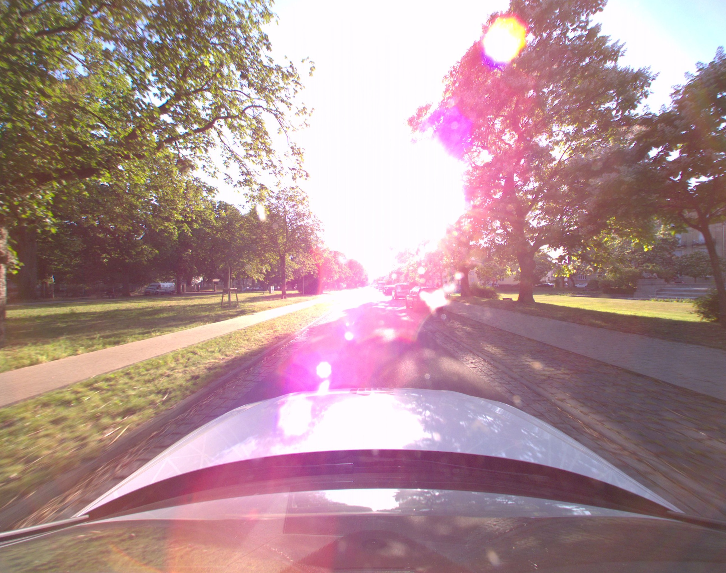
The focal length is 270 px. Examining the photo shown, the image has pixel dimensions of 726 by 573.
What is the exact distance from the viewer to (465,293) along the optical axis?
991 inches

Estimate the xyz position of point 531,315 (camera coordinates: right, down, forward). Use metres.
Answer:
(7.12, 1.30, 11.86)

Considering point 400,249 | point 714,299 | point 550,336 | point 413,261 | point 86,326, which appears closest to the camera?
point 550,336

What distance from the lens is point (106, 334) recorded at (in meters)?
7.51

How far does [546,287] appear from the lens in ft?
243

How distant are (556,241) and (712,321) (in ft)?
16.6

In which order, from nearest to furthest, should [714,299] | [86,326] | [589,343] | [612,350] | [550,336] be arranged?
[612,350], [589,343], [550,336], [714,299], [86,326]

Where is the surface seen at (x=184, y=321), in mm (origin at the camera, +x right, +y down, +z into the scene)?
(-6962, 1377, 10275)

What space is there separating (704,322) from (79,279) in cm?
4768

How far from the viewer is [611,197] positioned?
25.0 feet

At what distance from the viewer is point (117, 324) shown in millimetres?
9483

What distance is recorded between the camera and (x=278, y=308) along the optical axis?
1755 cm

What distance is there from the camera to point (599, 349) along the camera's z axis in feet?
19.3

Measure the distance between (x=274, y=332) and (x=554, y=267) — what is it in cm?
1888

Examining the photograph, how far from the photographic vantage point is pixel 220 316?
41.2 ft

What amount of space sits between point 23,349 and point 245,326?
4.93 m

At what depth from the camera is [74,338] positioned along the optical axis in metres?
6.93

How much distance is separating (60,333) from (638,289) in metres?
69.2

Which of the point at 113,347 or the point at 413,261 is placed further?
the point at 413,261

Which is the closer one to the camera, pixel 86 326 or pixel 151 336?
pixel 151 336

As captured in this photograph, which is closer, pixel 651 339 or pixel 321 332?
pixel 651 339

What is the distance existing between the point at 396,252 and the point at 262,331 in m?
41.9

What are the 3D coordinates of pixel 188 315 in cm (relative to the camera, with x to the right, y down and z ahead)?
(-791, 133, 1199)
